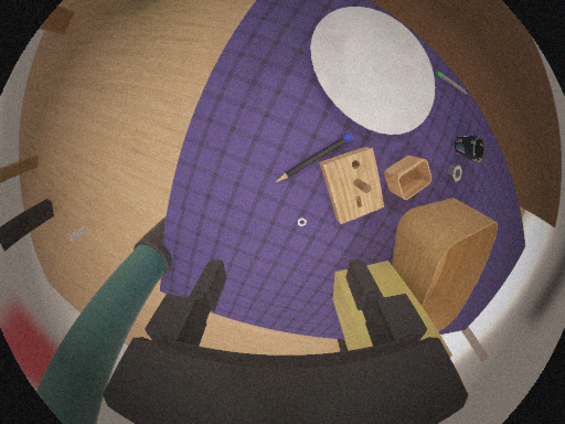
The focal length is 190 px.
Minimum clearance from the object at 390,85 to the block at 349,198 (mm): 27 mm
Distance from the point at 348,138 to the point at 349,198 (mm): 88 mm
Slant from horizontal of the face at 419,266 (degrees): 90°
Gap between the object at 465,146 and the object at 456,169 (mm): 21 mm
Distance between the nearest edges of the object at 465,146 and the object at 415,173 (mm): 122 mm
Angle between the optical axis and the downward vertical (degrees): 23°
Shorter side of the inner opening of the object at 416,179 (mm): 41 mm
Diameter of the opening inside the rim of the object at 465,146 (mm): 42 mm
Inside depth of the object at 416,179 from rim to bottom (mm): 40 mm
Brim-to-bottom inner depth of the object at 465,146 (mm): 49 mm
